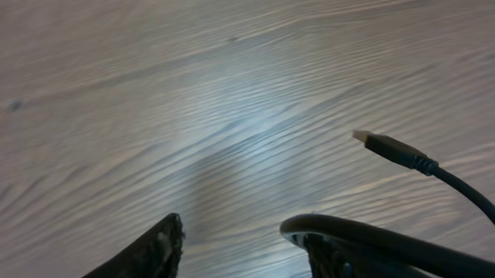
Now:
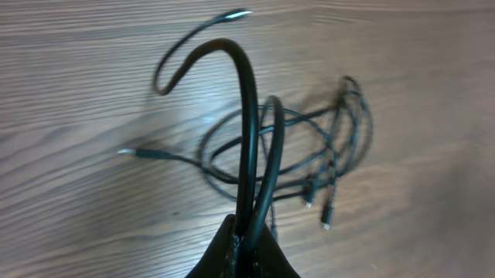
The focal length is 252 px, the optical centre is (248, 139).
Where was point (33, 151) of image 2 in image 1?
[61, 188]
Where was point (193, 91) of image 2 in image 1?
[190, 119]
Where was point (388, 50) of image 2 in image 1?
[396, 45]
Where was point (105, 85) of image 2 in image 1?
[114, 125]
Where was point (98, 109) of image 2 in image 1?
[110, 146]
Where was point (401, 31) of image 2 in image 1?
[408, 22]
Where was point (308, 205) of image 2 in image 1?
hidden
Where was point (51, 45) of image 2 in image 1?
[72, 98]
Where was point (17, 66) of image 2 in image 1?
[48, 119]
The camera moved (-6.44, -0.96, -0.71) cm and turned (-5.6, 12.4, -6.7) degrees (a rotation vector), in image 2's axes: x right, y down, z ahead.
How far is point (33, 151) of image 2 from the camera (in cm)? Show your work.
Match in image 1: (61, 188)
Lens distortion: small
Without the rotation = (61, 188) rotated by (5.6, -12.4, 6.7) degrees = (-43, 141)
Shift in x = -43 - 33 = -76 px
Pixels from centre = -43 - 248 = -291 px
Depth = (focal length * move right - pixels from centre * move ahead) / shift = (252 * (-6.44) - (-291) * (-0.71)) / (-76) = (-1622.88 - 206.61) / (-76) = -1829.49 / (-76) = 24.1 cm
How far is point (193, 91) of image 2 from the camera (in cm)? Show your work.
Match in image 1: (190, 119)
Lens distortion: small
Without the rotation = (190, 119) rotated by (5.6, -12.4, 6.7) degrees = (132, 81)
Shift in x = 132 - 193 = -61 px
Pixels from centre = 132 - 248 = -116 px
Depth = (focal length * move right - pixels from centre * move ahead) / shift = (252 * (-6.44) - (-116) * (-0.71)) / (-61) = (-1622.88 - 82.36) / (-61) = -1705.24 / (-61) = 28.0 cm
